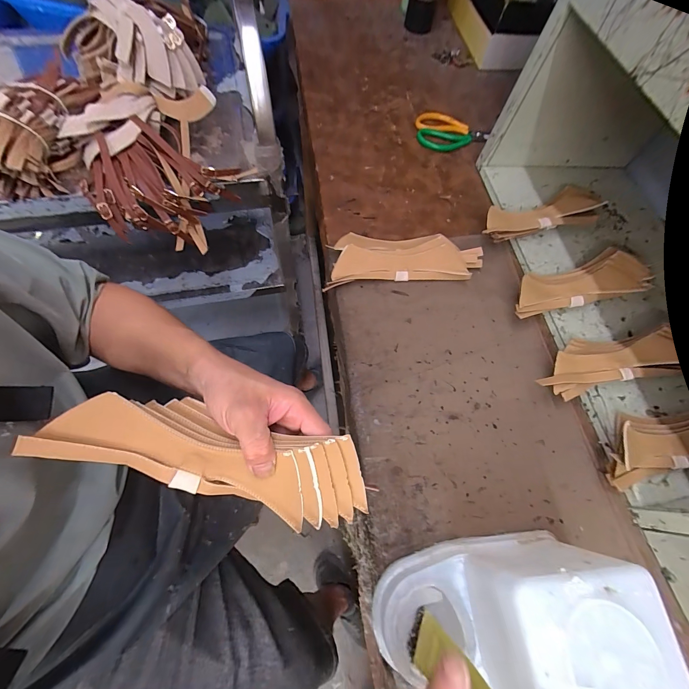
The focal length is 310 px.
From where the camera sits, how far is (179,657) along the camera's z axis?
0.38m

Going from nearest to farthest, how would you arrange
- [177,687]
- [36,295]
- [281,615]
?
[36,295], [177,687], [281,615]

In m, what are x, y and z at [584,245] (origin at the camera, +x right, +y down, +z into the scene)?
(0.386, -0.159, 0.491)

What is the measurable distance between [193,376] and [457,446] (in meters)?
0.30

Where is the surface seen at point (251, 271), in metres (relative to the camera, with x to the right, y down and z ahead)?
(-0.223, -0.174, 0.731)

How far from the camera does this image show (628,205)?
0.54 metres

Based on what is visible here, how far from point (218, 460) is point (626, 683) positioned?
0.32 metres

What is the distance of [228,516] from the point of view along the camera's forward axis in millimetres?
495

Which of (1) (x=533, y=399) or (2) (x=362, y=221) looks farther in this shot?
(2) (x=362, y=221)

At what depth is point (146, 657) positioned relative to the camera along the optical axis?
1.209 ft

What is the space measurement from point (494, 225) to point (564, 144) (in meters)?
0.24

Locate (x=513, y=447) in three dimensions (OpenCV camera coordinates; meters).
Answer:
(0.204, 0.125, 0.370)

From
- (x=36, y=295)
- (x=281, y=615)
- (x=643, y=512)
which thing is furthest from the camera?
(x=281, y=615)

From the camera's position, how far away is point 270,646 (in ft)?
1.40

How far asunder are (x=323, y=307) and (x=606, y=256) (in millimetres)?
772

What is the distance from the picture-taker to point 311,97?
0.60 metres

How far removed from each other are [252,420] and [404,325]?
0.26 m

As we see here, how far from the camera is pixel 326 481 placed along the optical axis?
237mm

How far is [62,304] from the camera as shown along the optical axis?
0.940 feet

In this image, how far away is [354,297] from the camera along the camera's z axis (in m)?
0.44

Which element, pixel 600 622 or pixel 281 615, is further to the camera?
pixel 281 615

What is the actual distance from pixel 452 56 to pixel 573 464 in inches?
31.73
